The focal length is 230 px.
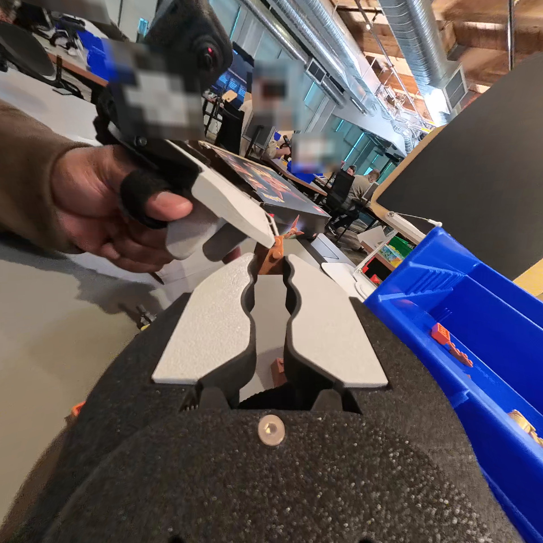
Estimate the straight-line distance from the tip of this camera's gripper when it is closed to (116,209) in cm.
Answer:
11.8

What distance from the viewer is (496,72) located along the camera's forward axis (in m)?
3.298

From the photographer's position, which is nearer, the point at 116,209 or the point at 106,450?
the point at 106,450

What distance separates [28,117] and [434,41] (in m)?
4.313

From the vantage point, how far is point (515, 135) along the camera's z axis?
43.0cm

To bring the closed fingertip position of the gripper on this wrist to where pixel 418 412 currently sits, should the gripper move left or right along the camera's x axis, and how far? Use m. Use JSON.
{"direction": "right", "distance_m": 0.037}

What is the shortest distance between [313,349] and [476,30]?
5.460 meters

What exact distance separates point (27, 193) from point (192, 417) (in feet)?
0.658

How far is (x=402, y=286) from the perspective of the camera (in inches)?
6.31

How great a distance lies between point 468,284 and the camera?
0.325 metres

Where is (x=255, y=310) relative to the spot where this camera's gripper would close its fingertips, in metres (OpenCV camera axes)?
(-0.019, 0.056, 0.134)

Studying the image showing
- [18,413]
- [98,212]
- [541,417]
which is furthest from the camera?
[541,417]

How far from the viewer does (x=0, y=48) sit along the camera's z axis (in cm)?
31.1

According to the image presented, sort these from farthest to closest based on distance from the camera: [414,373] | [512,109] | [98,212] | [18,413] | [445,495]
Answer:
[512,109] > [98,212] > [18,413] > [414,373] > [445,495]

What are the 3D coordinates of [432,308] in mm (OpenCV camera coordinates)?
(245, 57, 347)

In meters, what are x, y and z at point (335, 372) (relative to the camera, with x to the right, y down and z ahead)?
(0.019, 0.029, 0.066)

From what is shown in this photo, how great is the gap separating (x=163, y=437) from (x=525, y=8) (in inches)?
170.25

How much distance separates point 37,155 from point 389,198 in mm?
563

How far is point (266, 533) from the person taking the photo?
37mm

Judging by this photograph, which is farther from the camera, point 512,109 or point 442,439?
point 512,109

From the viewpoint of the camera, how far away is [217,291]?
0.315 ft

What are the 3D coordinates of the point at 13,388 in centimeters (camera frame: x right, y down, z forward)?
(-14.2, 6.4, 12.6)

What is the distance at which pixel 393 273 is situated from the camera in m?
0.140

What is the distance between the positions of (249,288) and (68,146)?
0.561 feet

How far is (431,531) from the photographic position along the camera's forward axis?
3.8 centimetres

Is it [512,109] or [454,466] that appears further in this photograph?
[512,109]

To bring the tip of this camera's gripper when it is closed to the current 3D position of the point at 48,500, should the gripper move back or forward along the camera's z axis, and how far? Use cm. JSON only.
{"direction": "back", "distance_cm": 10.2}
